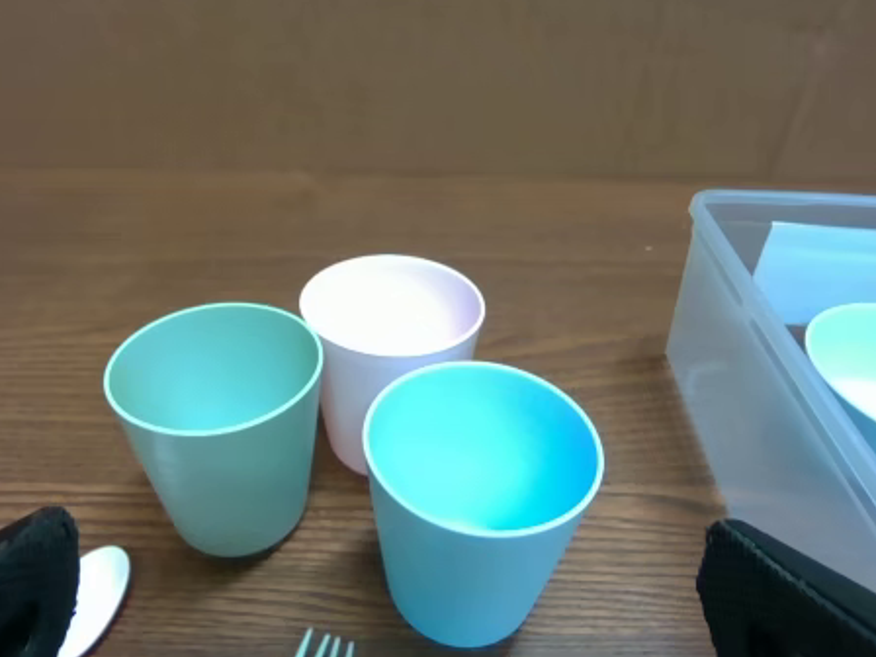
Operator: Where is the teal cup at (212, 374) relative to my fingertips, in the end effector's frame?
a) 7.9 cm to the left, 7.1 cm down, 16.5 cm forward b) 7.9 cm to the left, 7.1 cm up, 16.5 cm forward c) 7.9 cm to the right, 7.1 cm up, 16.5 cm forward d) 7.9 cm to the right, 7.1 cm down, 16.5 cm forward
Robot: a) 7.9 cm to the left, 7.1 cm down, 16.5 cm forward
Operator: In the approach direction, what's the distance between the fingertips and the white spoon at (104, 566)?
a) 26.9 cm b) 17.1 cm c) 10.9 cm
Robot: c) 10.9 cm
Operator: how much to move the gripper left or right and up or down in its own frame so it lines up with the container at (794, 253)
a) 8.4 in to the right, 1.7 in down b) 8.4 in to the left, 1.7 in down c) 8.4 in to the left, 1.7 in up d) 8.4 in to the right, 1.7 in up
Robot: a) 8.4 in to the right, 1.7 in down
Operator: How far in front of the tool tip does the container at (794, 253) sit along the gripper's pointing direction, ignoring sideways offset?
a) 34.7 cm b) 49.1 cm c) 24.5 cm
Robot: c) 24.5 cm
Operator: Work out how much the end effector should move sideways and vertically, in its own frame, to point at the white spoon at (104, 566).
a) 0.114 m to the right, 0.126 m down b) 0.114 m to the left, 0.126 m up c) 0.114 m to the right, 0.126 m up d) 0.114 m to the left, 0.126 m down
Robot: d) 0.114 m to the left, 0.126 m down
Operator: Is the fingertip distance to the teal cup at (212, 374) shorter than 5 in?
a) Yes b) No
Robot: b) No
